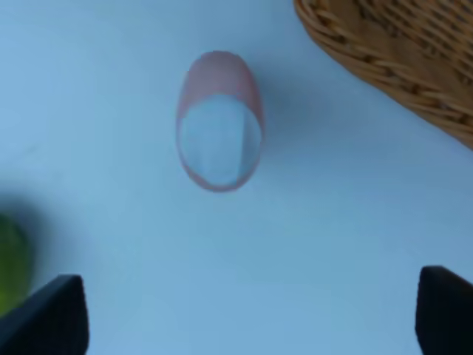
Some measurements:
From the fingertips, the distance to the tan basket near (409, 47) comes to 209 mm.
